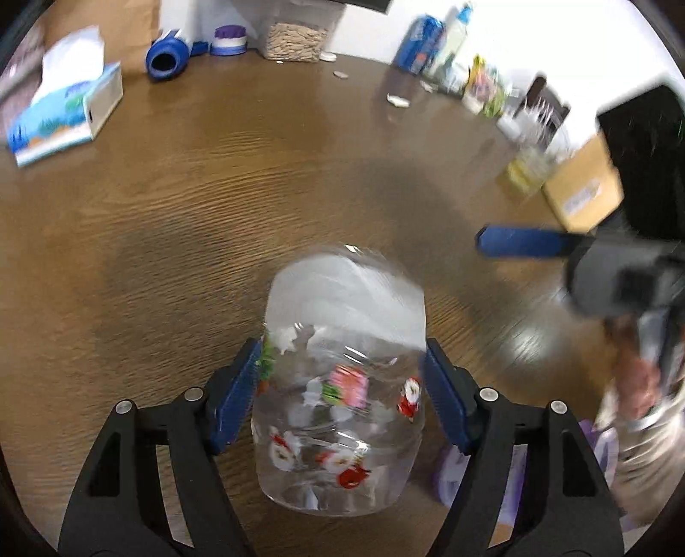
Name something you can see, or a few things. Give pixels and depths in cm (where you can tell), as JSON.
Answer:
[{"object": "cardboard box", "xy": [582, 189]}, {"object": "cup", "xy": [343, 386], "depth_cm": 8.5}]

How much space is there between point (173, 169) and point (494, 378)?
261 millimetres

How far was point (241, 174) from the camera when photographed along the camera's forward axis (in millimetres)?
162

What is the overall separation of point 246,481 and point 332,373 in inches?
2.74

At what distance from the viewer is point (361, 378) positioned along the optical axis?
88 millimetres

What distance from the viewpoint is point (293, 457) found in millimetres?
73

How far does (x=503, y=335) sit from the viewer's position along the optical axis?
161 millimetres

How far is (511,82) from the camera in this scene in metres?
0.480

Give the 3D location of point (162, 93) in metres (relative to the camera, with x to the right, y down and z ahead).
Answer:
(-0.199, -0.201, 0.192)

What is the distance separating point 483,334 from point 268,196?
168mm

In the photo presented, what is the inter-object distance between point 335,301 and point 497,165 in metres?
0.336

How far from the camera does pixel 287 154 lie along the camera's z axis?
18.3cm

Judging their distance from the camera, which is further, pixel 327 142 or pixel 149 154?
pixel 327 142

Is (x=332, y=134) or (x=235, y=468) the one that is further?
(x=332, y=134)

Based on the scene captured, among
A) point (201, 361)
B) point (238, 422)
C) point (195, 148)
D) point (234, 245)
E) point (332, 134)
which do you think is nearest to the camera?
point (238, 422)

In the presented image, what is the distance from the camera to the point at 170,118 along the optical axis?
173mm

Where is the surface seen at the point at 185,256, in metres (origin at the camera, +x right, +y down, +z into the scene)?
(-0.083, -0.009, 0.125)

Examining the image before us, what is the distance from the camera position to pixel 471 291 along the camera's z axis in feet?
0.558
